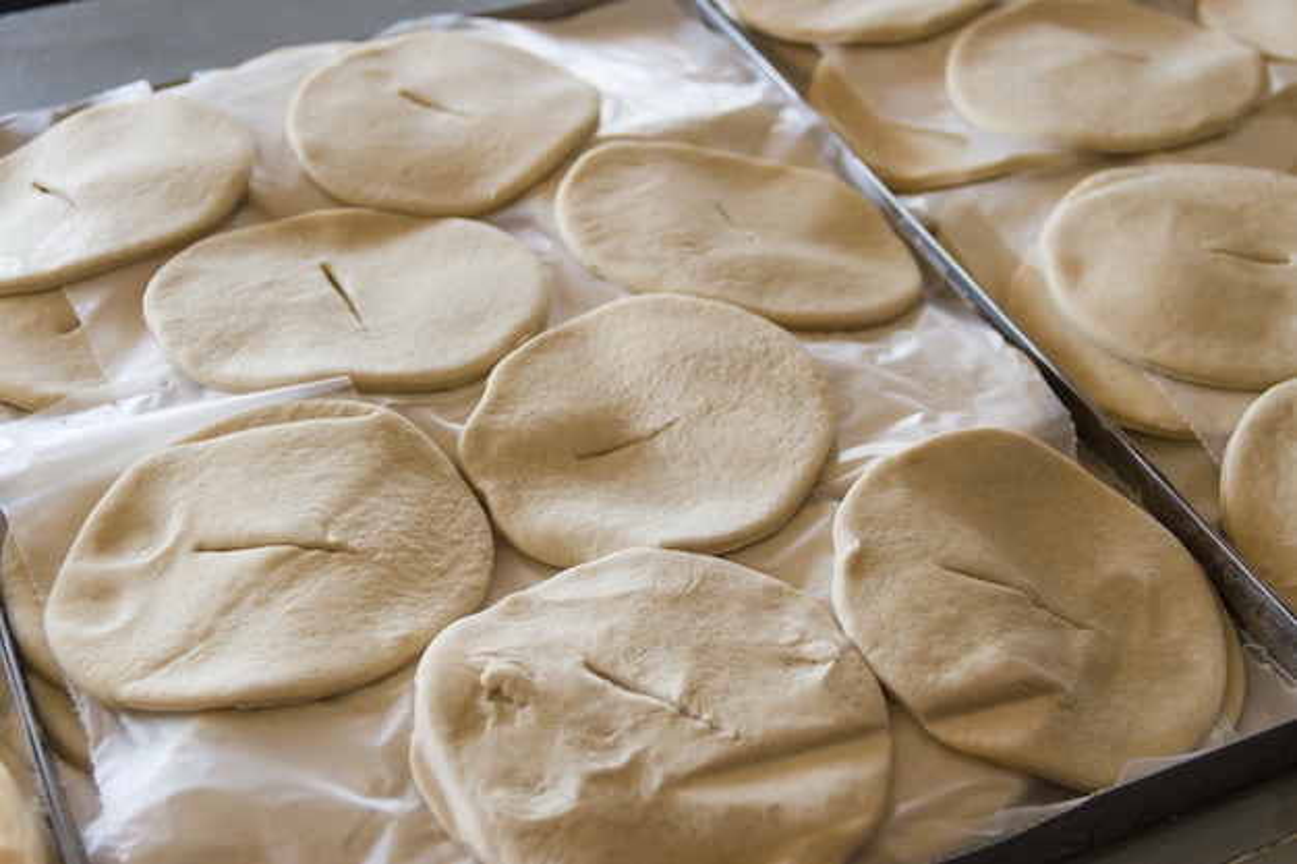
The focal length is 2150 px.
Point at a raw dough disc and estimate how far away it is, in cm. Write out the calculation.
Location: (270, 562)
Opposite edges: (46, 628), (473, 500)
Apparent size = √((473 − 46)² + (628 − 500)²) = 446 px
Physical size ≈ 15.0 cm
Depth = focal length × physical size / apparent size = 2150 × 15.0 / 446 = 72.3 cm
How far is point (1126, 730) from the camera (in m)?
0.699
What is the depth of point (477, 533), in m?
0.744
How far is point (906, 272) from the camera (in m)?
0.886
